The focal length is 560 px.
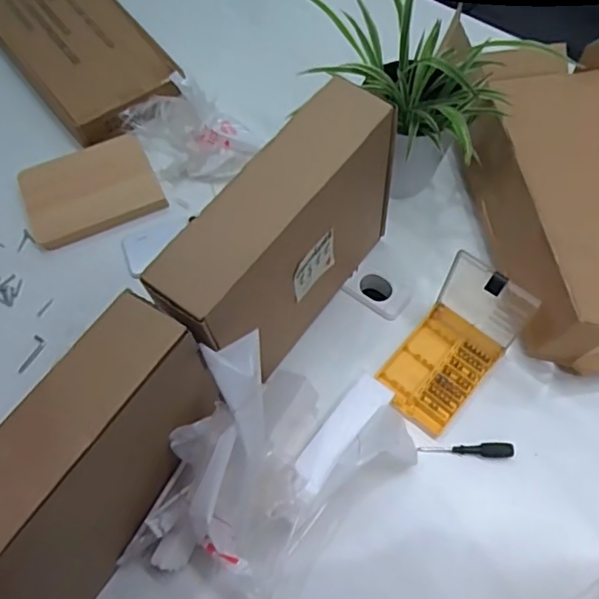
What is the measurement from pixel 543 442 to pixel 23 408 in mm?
594

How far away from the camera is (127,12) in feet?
3.195

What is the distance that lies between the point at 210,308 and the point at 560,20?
1955 mm

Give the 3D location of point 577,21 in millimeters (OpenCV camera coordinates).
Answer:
(947, -948, 1898)

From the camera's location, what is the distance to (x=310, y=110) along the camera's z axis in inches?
23.37

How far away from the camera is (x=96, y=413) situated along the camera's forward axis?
46.1cm

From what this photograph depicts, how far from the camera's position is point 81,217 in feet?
2.943

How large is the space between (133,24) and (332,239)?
0.587 metres

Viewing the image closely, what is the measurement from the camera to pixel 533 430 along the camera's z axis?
710mm

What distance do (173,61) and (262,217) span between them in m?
0.526

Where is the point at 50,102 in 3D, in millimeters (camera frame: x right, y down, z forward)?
(-392, -310, 893)

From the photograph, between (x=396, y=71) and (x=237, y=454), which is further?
(x=396, y=71)

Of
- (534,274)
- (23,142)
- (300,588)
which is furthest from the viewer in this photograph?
(23,142)

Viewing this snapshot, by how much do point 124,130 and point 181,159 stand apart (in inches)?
4.05

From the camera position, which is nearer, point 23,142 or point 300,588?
point 300,588

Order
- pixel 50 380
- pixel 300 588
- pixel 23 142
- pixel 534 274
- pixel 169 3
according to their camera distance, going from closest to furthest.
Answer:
pixel 50 380 < pixel 300 588 < pixel 534 274 < pixel 169 3 < pixel 23 142

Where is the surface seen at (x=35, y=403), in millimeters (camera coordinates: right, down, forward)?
(-222, 88, 477)

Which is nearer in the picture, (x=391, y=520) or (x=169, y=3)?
(x=391, y=520)

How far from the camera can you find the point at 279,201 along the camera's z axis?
54.9cm

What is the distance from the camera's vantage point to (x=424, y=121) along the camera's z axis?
70.4 centimetres

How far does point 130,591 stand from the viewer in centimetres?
65.7

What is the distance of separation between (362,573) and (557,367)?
371mm

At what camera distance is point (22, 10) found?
94.7 cm
